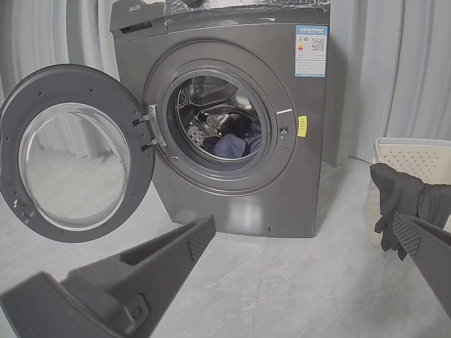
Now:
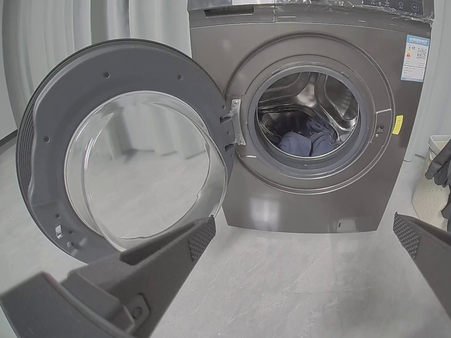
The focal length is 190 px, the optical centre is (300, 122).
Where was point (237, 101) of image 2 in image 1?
[153, 107]
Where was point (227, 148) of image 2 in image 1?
[144, 149]
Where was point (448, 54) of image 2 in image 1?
[412, 47]
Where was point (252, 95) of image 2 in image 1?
[162, 100]
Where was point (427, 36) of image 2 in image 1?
[324, 24]
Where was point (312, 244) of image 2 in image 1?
[245, 246]
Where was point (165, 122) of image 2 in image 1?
hidden
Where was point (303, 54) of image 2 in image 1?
[196, 59]
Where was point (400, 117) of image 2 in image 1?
[303, 118]
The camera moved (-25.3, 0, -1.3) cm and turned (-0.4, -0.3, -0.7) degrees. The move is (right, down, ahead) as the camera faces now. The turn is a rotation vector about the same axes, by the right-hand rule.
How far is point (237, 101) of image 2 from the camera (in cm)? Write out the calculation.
Match in image 1: (153, 107)
Lens distortion: too large to triangulate
Estimated depth ≈ 47.5 cm
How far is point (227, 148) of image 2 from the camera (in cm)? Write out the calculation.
Match in image 1: (144, 149)
Lens distortion: too large to triangulate
Estimated depth ≈ 46.1 cm
